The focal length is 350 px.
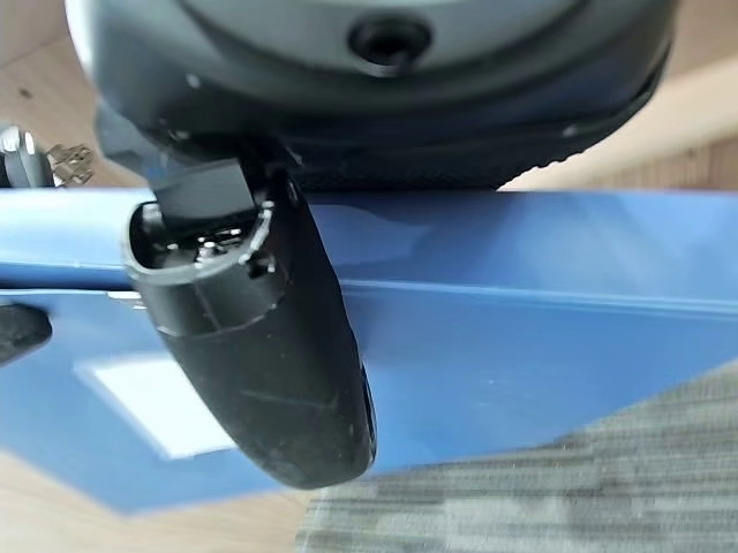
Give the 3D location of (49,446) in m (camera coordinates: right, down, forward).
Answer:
(-0.157, 0.078, 0.169)

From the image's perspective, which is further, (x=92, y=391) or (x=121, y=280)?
(x=92, y=391)

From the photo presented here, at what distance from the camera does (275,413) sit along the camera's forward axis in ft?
0.239

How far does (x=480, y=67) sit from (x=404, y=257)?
4.7cm

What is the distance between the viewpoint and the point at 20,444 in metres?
0.161

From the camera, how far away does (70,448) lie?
0.177 metres

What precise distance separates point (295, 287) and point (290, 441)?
0.138 ft

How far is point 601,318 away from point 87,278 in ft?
0.451

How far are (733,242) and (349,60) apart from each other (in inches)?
4.29

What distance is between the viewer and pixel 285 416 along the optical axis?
74mm

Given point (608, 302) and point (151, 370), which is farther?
point (151, 370)

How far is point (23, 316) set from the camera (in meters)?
0.093

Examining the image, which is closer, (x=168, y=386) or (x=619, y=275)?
(x=619, y=275)

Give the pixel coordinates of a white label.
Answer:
(144, 403)

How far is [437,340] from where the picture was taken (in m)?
0.108

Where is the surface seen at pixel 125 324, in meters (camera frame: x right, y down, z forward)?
(-0.070, 0.010, 0.100)

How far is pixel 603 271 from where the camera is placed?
0.294 feet

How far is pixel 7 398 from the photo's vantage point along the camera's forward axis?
135 millimetres
